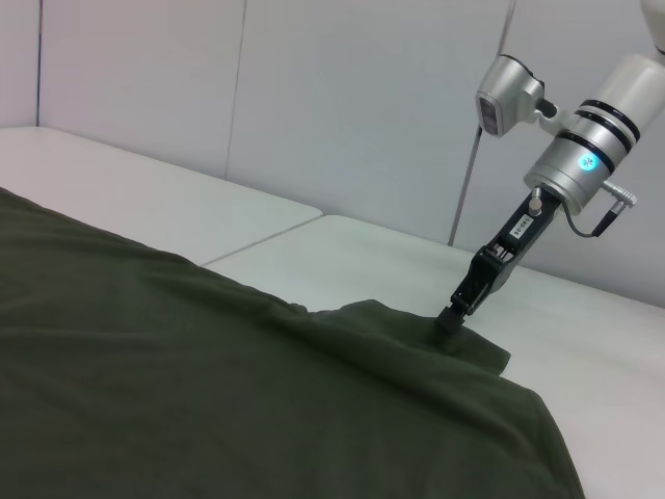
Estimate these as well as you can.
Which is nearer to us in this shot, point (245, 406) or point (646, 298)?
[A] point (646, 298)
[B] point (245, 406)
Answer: [B] point (245, 406)
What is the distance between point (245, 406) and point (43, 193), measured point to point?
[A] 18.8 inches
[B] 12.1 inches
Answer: [A] 18.8 inches
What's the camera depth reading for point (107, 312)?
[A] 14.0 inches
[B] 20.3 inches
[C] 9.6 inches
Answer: [B] 20.3 inches
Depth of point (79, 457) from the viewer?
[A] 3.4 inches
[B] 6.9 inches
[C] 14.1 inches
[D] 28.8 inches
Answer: [C] 14.1 inches
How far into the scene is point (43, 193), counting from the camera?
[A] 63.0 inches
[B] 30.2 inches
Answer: [B] 30.2 inches
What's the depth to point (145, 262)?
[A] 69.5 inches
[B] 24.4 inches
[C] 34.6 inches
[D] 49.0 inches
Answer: [B] 24.4 inches
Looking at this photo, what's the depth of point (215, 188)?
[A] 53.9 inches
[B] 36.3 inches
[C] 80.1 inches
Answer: [B] 36.3 inches
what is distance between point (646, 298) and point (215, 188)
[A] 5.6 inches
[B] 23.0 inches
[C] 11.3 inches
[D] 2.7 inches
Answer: [B] 23.0 inches
